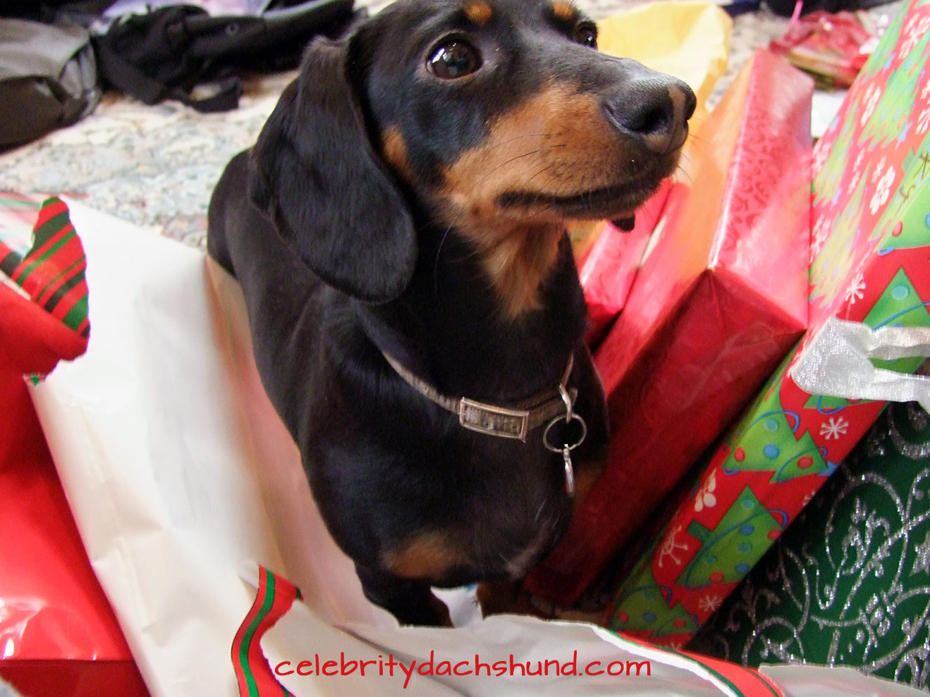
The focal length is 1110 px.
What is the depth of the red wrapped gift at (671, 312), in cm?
46.4
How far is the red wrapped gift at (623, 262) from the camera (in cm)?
53.2
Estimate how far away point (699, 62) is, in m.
0.618
